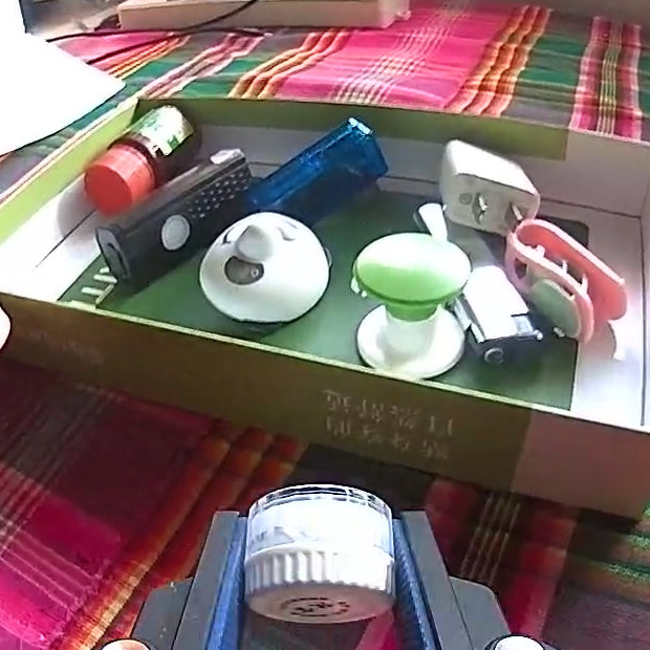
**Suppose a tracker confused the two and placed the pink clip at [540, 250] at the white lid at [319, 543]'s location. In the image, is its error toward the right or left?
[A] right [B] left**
B

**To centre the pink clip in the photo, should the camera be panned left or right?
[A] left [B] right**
B

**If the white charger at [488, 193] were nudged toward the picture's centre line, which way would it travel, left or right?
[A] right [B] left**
B

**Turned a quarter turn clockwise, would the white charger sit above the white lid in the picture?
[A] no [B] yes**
A

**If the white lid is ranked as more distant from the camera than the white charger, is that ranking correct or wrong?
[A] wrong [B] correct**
A

